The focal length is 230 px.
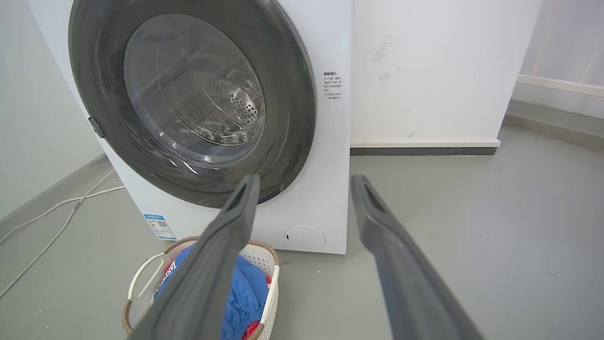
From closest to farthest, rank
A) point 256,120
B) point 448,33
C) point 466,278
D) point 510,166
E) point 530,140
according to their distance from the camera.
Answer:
point 256,120, point 466,278, point 448,33, point 510,166, point 530,140

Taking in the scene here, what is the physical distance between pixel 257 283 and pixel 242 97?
16.65 inches

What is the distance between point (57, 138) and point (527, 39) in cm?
202.5

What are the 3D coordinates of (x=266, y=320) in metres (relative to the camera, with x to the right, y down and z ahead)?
(-0.062, 0.288, 0.431)

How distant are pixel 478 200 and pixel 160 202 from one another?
1064 mm

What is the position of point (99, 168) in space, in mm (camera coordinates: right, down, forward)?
(-1117, 7, 1267)

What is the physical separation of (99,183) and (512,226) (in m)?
1.768

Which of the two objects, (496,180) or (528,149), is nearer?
(496,180)

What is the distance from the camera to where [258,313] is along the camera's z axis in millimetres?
489

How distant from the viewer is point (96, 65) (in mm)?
437

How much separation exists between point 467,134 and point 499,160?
0.188 meters

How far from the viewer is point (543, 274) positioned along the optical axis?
582 millimetres

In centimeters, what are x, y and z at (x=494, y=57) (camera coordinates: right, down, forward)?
(74.4, -41.9, 85.7)

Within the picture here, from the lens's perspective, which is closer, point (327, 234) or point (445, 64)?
point (327, 234)

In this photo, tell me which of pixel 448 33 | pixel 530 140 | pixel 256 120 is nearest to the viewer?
pixel 256 120

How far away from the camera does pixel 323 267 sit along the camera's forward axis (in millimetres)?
674

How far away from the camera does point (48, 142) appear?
1025mm

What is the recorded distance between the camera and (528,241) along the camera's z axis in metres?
0.669

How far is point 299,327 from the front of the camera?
549 millimetres

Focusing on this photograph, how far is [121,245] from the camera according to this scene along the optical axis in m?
0.807

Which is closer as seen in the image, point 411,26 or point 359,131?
point 411,26

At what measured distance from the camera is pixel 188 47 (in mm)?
430

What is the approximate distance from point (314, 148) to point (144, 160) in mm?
397
